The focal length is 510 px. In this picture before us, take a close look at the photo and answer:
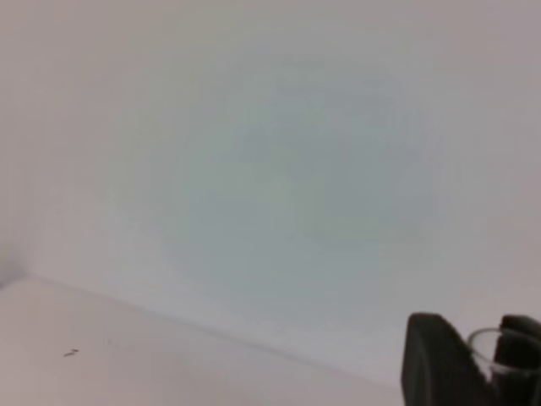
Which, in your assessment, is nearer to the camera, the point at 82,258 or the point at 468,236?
the point at 468,236

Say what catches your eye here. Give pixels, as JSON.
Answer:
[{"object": "test tube", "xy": [499, 348]}]

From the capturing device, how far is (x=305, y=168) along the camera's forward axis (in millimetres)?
381

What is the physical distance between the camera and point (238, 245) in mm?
430

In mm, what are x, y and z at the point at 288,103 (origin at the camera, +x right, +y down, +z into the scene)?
(19, -81, 362)

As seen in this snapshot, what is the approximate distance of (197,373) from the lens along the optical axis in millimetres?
436

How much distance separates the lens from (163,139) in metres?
0.411

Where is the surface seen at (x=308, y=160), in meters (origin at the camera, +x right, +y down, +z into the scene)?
(0.035, -0.042, 0.376)

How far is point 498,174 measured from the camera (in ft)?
1.099

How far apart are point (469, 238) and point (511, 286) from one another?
1.75 inches

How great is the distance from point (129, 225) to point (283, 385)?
19.2 centimetres

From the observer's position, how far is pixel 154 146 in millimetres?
417

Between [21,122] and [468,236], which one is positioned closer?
[468,236]

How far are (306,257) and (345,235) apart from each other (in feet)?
0.129

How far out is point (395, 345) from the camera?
41.5 cm

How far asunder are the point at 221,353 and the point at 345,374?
0.362 feet

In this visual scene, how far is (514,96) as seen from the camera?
0.316 m
